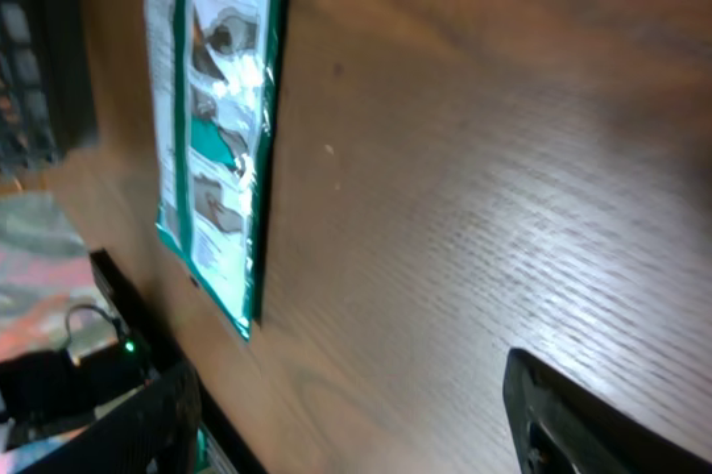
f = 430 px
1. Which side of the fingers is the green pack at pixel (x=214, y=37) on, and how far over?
Left: 6.4 centimeters
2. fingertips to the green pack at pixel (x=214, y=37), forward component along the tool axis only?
16.2 centimeters
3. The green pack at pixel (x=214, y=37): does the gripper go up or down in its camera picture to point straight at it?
Up
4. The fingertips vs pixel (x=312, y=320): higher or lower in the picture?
Lower
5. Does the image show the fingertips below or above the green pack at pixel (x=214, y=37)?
Below
